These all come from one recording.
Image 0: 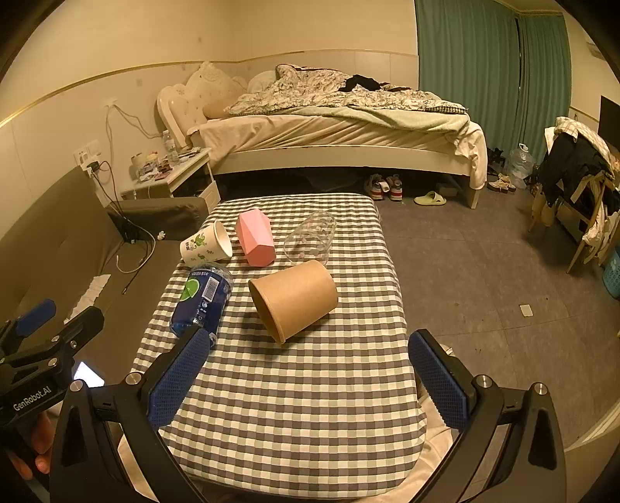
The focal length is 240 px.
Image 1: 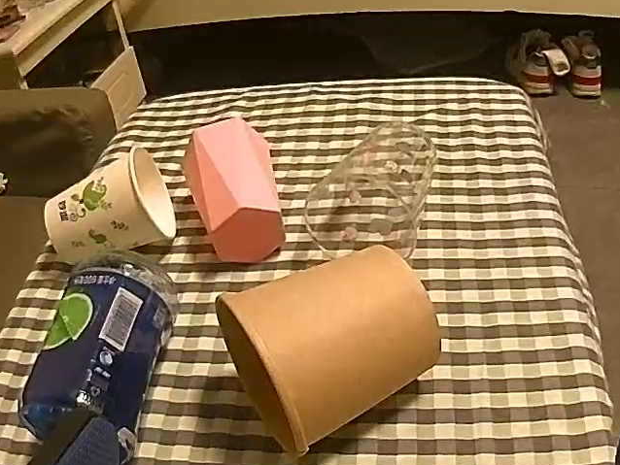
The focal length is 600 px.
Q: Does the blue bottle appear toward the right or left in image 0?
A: left
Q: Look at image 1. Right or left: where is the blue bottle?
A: left
